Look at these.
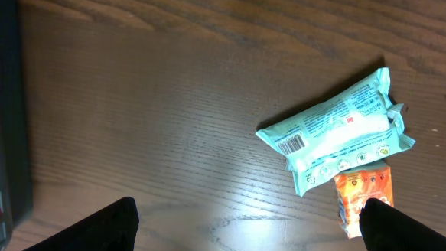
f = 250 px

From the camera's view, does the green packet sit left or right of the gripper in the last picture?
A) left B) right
B) right
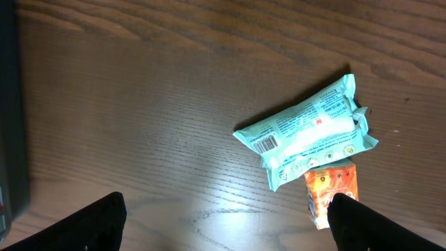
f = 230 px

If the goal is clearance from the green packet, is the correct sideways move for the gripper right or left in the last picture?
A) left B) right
A) left
